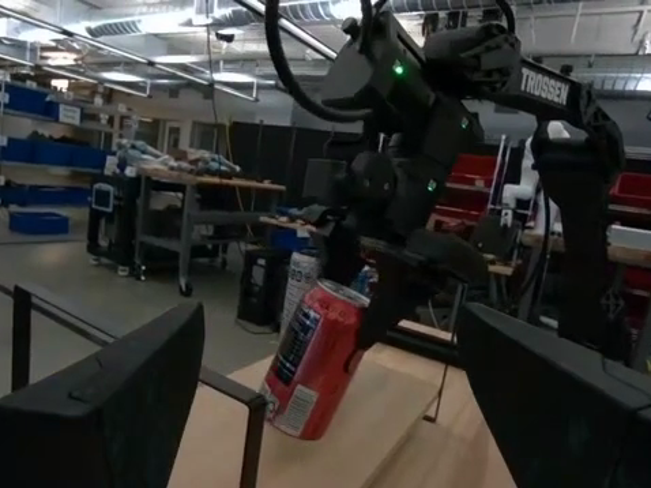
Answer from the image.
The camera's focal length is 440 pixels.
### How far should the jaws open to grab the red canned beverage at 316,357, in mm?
about 63 mm

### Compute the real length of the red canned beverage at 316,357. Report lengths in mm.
about 124 mm

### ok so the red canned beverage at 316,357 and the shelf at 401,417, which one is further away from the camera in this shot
the shelf

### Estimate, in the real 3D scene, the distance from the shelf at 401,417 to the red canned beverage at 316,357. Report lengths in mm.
about 180 mm

